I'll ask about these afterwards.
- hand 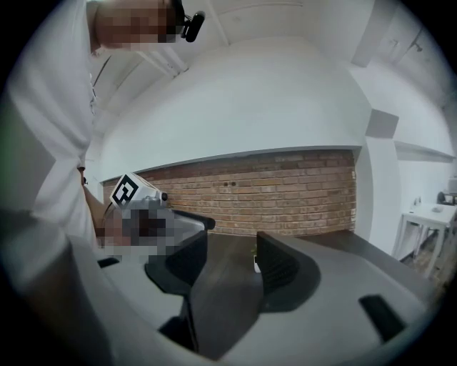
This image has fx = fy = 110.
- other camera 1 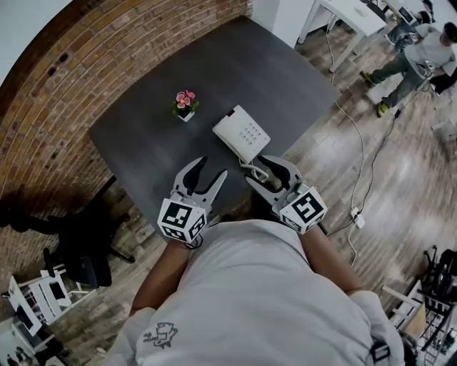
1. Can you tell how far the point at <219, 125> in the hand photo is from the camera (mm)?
Around 820 millimetres.
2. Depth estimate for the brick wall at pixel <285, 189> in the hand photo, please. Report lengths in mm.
Around 779 millimetres.
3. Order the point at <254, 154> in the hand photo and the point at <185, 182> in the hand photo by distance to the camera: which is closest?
The point at <254, 154> in the hand photo.
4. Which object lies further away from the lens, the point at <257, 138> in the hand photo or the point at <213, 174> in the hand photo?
The point at <213, 174> in the hand photo.
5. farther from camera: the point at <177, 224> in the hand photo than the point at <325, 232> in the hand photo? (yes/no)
No.
